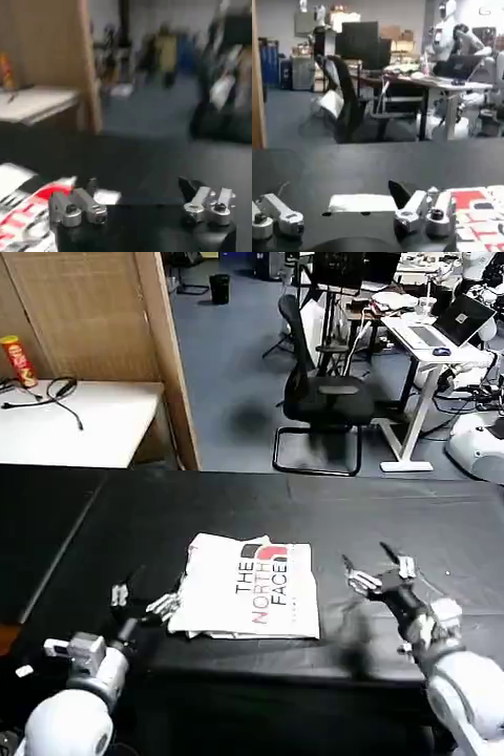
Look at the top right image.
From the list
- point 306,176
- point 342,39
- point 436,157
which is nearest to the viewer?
point 306,176

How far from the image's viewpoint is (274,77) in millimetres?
6487

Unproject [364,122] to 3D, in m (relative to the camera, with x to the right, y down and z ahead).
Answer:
(-0.097, -0.021, 1.777)

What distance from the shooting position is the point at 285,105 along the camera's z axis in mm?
4630

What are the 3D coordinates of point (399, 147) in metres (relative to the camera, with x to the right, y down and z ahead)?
(0.050, 0.053, 0.677)

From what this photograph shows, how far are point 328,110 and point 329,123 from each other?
0.832 feet

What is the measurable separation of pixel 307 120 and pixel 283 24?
3570 mm

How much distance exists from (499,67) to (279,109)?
132.68 inches

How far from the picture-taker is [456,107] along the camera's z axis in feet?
6.566

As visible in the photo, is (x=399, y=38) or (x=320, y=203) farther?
(x=399, y=38)

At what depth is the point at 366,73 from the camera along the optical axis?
268.6 cm

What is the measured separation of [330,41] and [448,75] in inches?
63.74

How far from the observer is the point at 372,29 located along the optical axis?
245.9 cm

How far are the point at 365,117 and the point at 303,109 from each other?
2999 mm

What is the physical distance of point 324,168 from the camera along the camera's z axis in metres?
0.543

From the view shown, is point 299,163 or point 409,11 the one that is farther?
point 409,11

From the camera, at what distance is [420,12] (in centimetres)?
627.9

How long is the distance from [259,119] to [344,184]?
711 millimetres

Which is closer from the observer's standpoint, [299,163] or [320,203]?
[320,203]

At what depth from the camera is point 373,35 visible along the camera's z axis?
2.470 metres

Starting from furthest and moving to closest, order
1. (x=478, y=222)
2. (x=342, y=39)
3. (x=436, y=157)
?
1. (x=342, y=39)
2. (x=436, y=157)
3. (x=478, y=222)

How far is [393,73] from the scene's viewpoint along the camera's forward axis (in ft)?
8.007

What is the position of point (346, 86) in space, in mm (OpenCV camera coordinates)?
(-217, -266, 1790)
